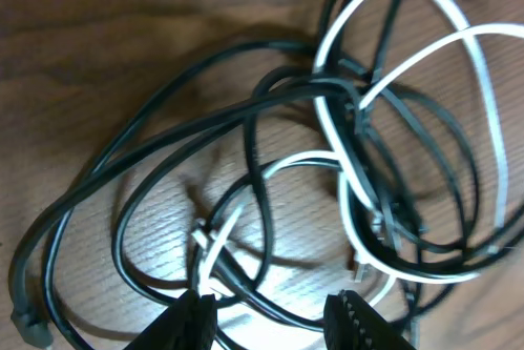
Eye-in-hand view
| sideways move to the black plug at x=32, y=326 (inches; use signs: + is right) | -4.1 |
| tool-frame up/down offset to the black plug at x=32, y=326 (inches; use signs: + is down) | 1.8 |
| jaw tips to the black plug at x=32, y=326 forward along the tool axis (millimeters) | 35 |
